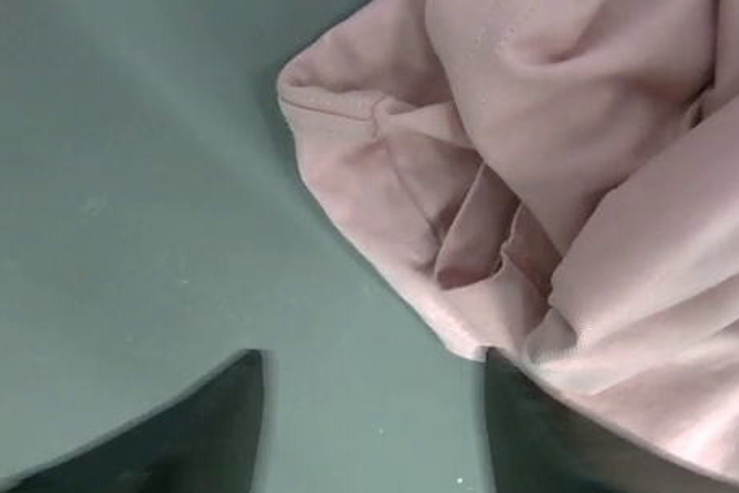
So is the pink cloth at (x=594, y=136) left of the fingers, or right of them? Looks like right.
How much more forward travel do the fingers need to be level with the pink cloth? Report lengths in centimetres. I'd say 5.3 centimetres.
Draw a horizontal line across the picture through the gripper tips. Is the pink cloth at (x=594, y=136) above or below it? The pink cloth at (x=594, y=136) appears above the gripper tips in the picture.
